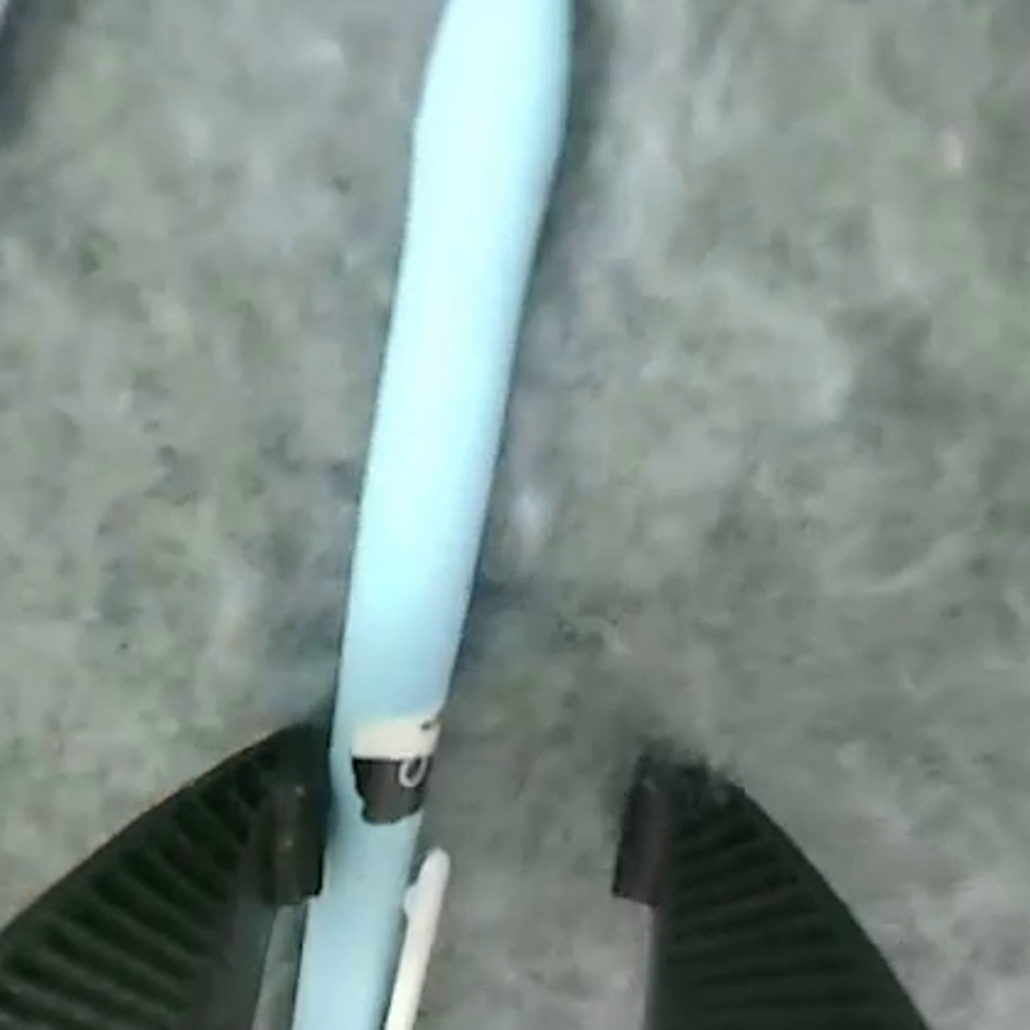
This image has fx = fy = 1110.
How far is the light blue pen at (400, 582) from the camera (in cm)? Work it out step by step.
Physical span ≈ 1.1 cm
Edges: (353, 575), (470, 593)
Span in pixels = √((470 - 353)² + (593 - 575)²) = 118 px
Depth = focal length · physical span / span in pixels = 1110 · 1.1 / 118 = 10.3 cm
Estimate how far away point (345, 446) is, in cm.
10.3
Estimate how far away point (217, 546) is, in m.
0.108
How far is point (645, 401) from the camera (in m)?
0.101
